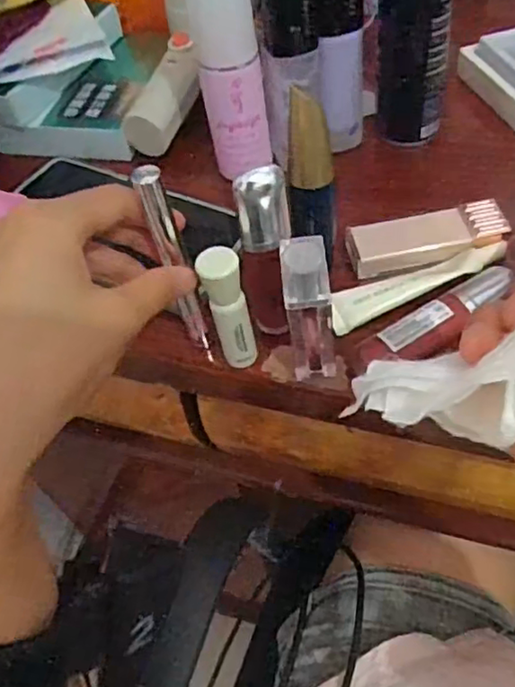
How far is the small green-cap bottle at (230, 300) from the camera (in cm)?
30.4
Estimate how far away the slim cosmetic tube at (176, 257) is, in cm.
30.2
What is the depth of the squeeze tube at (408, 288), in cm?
34.9
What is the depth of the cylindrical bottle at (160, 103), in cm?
43.6
